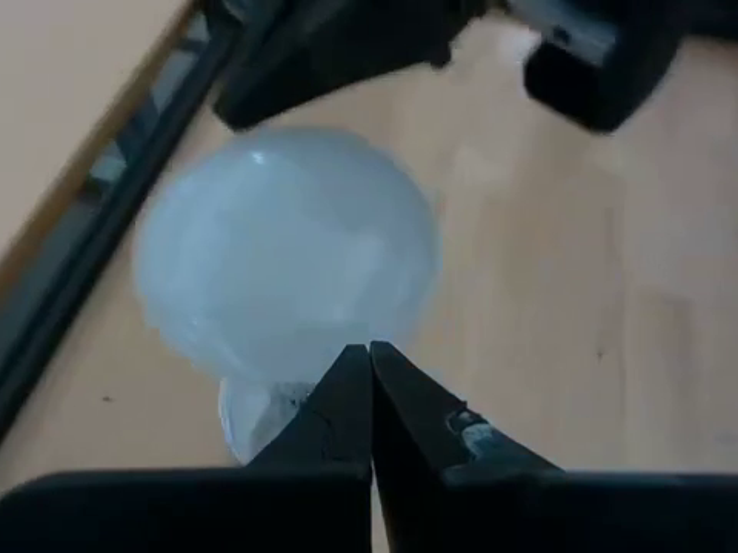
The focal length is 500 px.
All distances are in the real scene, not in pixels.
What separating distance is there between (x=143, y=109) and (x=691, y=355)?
45.2 cm

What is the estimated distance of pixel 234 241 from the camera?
0.490 feet

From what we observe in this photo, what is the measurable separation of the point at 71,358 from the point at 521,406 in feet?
0.932

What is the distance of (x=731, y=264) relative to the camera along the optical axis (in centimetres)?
37.1

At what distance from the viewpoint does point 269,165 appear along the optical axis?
0.506 ft

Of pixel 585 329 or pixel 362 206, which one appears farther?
pixel 585 329

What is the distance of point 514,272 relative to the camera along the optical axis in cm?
35.5

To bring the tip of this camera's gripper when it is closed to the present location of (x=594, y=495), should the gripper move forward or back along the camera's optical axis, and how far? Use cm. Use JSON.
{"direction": "back", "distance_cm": 7.3}

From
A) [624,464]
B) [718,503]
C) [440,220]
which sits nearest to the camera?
[718,503]

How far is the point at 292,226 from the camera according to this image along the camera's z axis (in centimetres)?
15.2

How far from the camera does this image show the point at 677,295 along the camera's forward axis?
0.355 meters

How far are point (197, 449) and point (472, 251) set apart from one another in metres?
0.225

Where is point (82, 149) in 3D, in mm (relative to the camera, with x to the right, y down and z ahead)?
(-234, -104, 385)

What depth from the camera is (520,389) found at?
0.314 metres

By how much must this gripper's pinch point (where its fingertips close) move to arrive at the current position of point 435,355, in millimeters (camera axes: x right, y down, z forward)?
(42, 30, 211)

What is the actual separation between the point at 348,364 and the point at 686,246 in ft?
1.204

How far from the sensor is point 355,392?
0.080 metres

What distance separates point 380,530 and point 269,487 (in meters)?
0.266

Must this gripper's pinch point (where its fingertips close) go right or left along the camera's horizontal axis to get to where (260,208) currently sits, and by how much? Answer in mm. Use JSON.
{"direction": "left", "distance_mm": 34}

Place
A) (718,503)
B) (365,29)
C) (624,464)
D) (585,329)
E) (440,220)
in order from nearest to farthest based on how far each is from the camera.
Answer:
(718,503) < (365,29) < (624,464) < (585,329) < (440,220)

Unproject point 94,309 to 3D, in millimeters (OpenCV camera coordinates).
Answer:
(-186, 22, 320)

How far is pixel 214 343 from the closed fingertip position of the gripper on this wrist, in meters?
0.055

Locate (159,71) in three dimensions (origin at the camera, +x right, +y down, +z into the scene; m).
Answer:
(-0.195, -0.191, 0.445)

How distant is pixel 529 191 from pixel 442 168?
6.8 cm

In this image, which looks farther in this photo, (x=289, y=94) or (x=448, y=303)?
(x=448, y=303)

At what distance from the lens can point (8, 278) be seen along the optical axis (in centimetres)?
32.9
